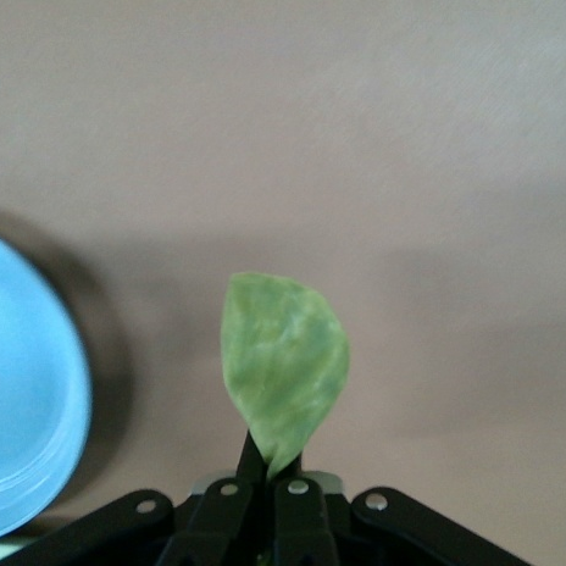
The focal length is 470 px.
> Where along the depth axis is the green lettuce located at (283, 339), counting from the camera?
approx. 14.1 centimetres
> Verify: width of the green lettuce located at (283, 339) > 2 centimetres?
yes
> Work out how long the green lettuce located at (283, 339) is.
approx. 5.5 centimetres
